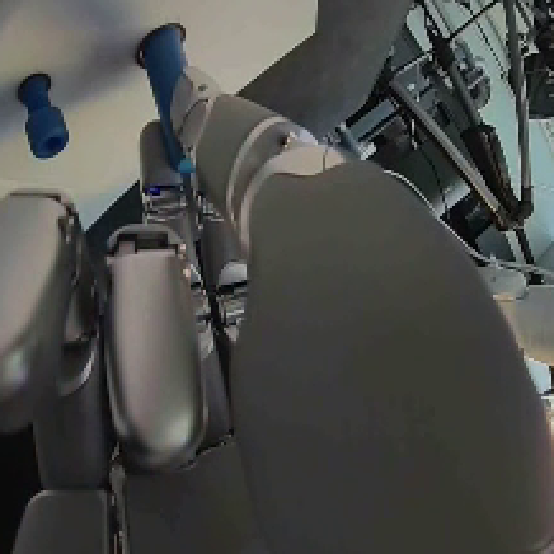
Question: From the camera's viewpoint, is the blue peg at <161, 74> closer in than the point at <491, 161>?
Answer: Yes.

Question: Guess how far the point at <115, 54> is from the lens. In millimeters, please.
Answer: 106 millimeters.

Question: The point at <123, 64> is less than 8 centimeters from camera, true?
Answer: No.

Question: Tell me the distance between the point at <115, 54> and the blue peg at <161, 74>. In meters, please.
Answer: 0.020 meters.

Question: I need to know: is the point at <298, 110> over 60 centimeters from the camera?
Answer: No.

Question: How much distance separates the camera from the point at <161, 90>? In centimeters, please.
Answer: 11.1 centimeters.

